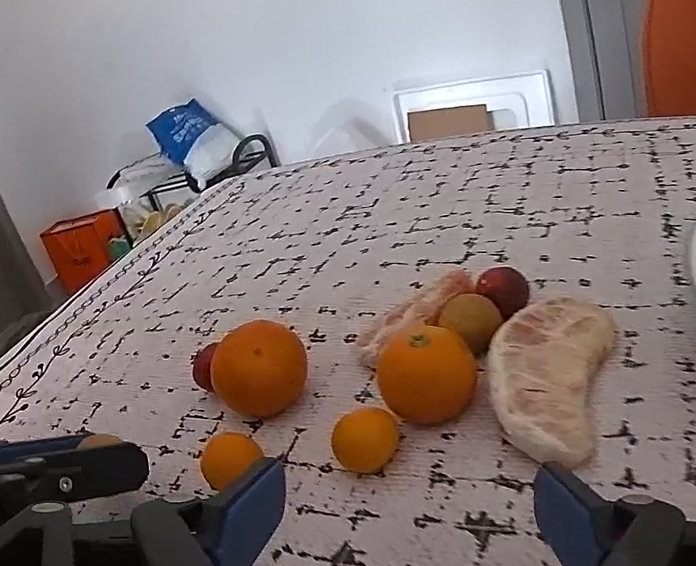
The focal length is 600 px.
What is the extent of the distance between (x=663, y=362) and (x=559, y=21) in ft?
5.053

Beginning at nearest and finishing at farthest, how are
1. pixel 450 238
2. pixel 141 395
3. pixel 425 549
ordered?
pixel 425 549, pixel 141 395, pixel 450 238

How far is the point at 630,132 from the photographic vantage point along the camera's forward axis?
433 millimetres

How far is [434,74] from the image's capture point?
1.700 m

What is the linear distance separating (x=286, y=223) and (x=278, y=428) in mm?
231

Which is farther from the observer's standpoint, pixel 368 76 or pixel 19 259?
pixel 19 259

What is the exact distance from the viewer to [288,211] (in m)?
0.479

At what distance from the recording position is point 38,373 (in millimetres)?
369

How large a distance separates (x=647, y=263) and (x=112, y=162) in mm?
2358

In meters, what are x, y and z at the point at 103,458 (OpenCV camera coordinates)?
(-0.087, 0.059, 0.193)

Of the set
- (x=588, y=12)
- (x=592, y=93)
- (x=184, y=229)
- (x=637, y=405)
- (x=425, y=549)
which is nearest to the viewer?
(x=425, y=549)

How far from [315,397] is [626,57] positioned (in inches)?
61.43

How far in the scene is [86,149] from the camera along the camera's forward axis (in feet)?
7.596

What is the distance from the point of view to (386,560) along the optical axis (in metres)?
0.176

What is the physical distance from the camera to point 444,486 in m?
0.196

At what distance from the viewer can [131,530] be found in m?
0.084

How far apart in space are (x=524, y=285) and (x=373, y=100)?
165.7cm

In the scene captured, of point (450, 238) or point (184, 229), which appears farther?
point (184, 229)

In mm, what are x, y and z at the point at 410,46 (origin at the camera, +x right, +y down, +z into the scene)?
(171, -699, 1680)

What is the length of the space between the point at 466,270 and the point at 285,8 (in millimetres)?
1695

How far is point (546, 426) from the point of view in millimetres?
188

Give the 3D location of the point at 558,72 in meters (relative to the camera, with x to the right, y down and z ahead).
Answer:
(0.577, -0.603, 1.554)

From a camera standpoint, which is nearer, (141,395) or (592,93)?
(141,395)
